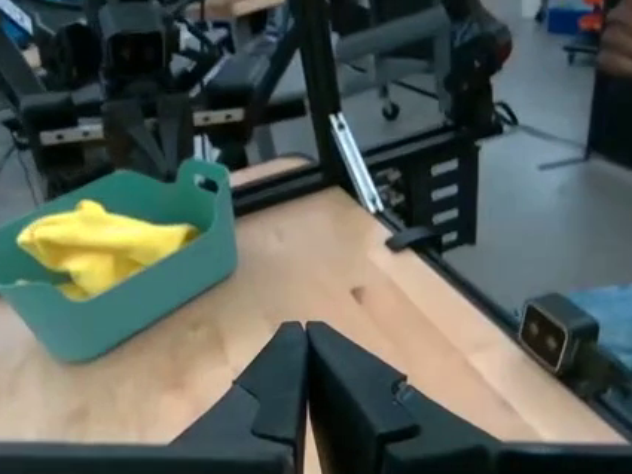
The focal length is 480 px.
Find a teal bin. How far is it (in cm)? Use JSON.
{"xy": [79, 329], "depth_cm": 48.8}
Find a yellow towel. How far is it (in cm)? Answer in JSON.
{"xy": [89, 242], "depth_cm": 52.5}
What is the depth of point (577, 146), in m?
2.59
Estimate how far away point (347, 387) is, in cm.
7.7
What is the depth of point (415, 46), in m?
3.22
